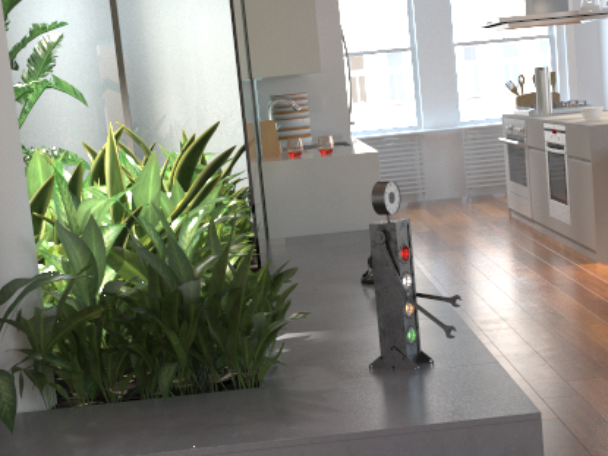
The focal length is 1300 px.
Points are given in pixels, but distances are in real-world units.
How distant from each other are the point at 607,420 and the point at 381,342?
1.02 meters

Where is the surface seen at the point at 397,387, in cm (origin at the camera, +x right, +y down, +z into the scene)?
(26, 45, 364)

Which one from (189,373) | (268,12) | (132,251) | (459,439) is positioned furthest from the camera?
(268,12)

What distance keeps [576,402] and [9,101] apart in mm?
2262

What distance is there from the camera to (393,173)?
12.5 meters

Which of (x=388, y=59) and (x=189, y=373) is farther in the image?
(x=388, y=59)

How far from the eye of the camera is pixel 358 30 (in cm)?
1260

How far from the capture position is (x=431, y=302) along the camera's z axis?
4937mm

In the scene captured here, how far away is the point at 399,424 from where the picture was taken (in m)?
3.25

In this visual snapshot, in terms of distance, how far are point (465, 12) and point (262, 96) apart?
3.44 metres

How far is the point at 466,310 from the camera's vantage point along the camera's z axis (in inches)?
265

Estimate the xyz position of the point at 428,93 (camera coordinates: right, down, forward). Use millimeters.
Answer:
(1198, -1287, 12541)

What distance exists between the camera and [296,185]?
7492 mm

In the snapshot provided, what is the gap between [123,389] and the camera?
3.85m

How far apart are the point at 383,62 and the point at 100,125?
5.04 meters

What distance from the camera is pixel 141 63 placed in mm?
8051

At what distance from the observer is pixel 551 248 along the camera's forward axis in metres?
8.62

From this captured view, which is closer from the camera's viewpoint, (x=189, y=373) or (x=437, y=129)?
(x=189, y=373)

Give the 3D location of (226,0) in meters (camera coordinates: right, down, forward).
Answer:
(-0.47, -1.37, 8.03)

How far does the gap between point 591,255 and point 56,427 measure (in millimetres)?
5091

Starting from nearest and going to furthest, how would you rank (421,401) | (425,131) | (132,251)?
1. (421,401)
2. (132,251)
3. (425,131)

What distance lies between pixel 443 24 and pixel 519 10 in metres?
0.78

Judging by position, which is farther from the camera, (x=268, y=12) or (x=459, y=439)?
(x=268, y=12)
